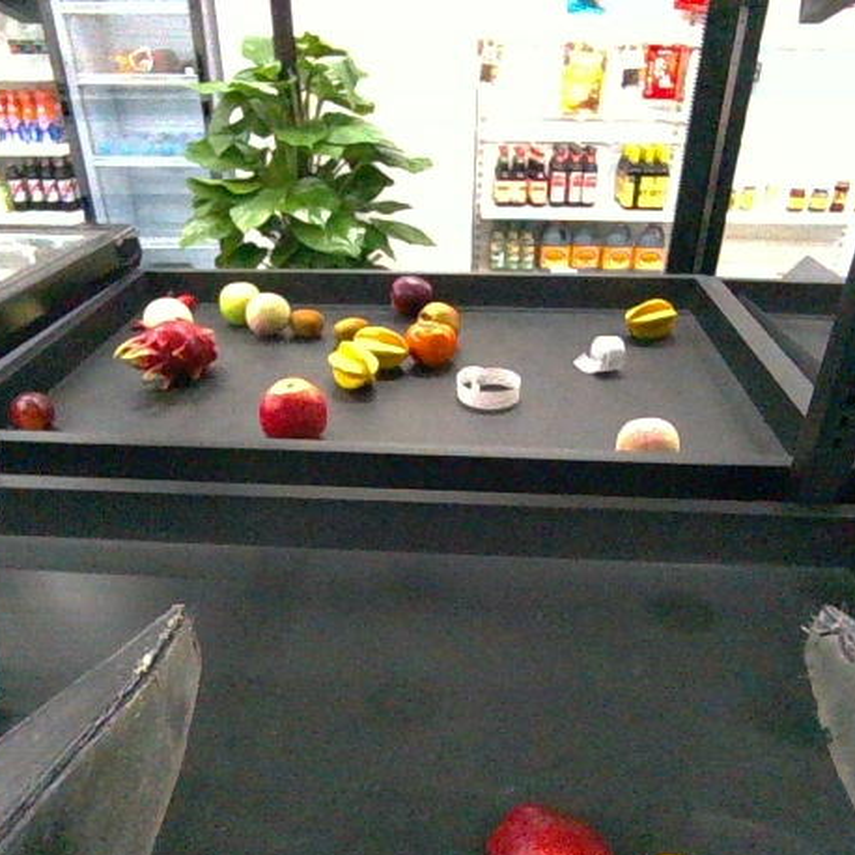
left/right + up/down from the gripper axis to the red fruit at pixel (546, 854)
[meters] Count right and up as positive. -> (+0.069, -0.391)
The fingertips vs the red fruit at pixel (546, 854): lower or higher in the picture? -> higher
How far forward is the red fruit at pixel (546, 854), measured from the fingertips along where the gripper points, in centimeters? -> 20.8
